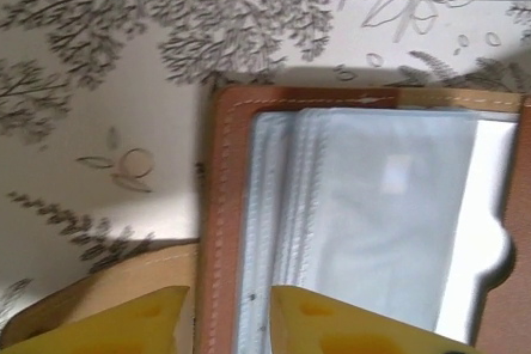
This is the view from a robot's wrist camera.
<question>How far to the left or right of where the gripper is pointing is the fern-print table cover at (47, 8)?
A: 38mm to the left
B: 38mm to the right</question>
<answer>A</answer>
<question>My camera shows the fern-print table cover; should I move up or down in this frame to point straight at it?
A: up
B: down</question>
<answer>A</answer>
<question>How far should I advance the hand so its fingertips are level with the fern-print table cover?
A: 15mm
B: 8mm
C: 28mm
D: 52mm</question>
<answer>C</answer>
